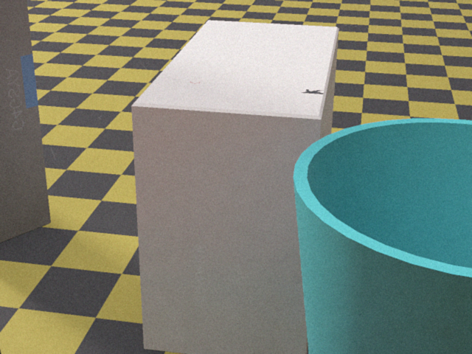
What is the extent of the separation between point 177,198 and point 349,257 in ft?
0.320

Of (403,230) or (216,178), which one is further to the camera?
(216,178)

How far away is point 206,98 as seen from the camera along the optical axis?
223 millimetres

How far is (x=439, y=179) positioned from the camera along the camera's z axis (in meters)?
0.198

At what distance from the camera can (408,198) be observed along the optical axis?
200mm

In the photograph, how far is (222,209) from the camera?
0.747 feet

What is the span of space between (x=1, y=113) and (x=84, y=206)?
0.070 meters

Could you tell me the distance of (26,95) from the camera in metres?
0.307

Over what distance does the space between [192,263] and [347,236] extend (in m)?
0.107

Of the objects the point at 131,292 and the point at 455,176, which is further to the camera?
the point at 131,292

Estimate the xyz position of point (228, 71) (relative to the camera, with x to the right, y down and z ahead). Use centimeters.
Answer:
(-0.3, -3.5, 24.7)

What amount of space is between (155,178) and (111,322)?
72 millimetres

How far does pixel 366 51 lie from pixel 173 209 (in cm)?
41.7

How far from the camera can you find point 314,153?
0.174 metres

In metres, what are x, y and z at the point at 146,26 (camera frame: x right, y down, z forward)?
(-0.083, -0.139, 0.679)

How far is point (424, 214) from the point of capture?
20.1 cm

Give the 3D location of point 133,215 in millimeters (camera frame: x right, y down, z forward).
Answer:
(-48, 18, 346)

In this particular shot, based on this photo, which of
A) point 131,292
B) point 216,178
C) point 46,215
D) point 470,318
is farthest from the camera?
point 46,215

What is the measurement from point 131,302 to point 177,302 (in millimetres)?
43

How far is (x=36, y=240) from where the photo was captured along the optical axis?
32.4cm

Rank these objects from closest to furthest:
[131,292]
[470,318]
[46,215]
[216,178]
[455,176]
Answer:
1. [470,318]
2. [455,176]
3. [216,178]
4. [131,292]
5. [46,215]

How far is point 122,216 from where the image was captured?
0.345m
